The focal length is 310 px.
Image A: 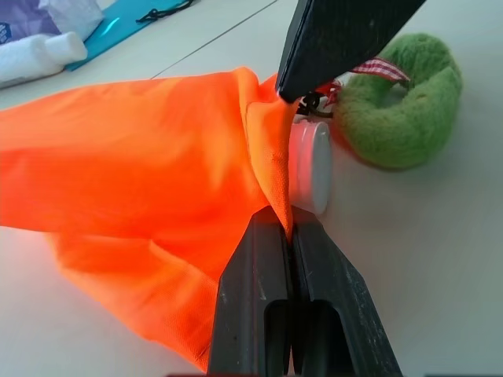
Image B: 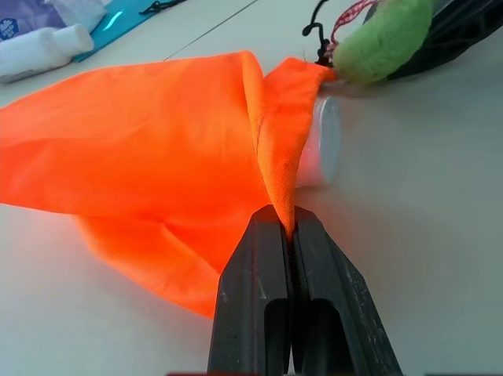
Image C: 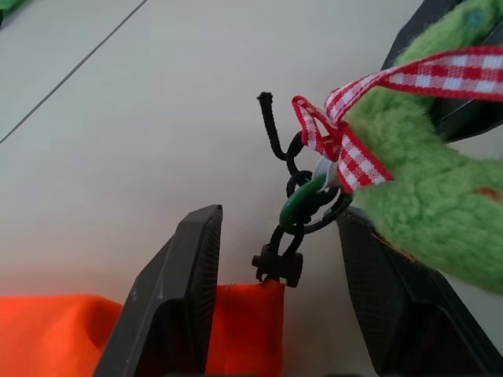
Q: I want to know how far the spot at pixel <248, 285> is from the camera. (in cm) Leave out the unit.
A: 9.2
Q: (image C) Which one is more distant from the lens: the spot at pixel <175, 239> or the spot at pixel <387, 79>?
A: spot at pixel <175, 239>
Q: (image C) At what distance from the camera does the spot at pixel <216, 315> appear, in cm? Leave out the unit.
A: 9.4
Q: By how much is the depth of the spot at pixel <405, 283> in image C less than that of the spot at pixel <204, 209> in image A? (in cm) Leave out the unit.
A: 5.8
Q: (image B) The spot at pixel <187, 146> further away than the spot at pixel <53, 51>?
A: no
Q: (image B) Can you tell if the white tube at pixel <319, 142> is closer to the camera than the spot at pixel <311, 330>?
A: no
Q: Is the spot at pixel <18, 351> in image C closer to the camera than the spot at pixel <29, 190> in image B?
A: yes
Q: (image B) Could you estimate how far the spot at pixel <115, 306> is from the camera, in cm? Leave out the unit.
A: 12.8
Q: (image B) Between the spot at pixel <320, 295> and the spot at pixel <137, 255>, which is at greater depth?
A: spot at pixel <137, 255>
